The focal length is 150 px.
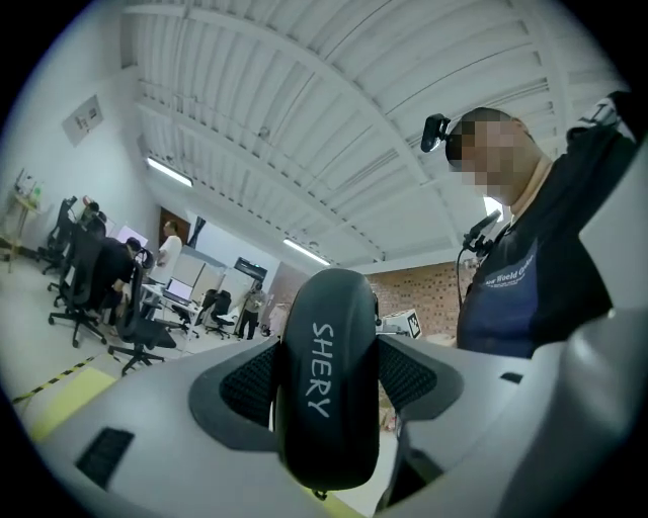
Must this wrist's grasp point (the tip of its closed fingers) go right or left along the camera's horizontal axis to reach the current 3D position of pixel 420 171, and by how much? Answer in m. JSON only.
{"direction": "right", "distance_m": 0.952}

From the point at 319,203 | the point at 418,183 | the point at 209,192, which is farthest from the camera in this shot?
the point at 209,192

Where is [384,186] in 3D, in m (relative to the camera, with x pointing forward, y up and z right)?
(1.821, 0.959, 0.761)

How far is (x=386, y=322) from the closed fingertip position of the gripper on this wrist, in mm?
270

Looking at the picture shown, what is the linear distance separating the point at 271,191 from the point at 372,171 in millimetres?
1710

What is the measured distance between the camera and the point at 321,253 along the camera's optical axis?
4116 millimetres

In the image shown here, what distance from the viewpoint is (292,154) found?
1737mm

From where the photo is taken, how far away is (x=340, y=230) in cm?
262.5

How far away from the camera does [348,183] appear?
1.949 m

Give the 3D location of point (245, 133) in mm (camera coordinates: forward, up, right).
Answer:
(1530, 1672, -1059)

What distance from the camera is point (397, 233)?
8.308ft

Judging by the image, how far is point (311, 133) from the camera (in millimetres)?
1433

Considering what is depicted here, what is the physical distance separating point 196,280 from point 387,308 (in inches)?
179.91

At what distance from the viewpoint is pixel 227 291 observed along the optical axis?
375.4 cm

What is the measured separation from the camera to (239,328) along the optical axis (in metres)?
3.834

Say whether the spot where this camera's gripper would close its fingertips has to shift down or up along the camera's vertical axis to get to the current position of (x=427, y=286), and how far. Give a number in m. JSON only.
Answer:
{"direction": "down", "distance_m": 0.376}

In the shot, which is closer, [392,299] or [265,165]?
[265,165]

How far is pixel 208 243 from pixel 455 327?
736.7cm

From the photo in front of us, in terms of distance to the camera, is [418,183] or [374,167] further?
[374,167]

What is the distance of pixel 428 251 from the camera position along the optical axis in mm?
2429

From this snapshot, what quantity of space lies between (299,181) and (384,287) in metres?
2.394

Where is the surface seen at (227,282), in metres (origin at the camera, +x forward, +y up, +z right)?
(3.802, -0.643, -2.744)

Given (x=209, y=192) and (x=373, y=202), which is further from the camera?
(x=209, y=192)

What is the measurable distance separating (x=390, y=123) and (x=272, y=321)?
569.2 cm

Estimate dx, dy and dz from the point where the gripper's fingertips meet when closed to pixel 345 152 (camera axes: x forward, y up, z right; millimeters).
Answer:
(1443, 1303, 220)

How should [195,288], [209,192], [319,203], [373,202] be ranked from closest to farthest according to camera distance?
[373,202] → [319,203] → [209,192] → [195,288]

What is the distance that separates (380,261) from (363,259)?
0.525m
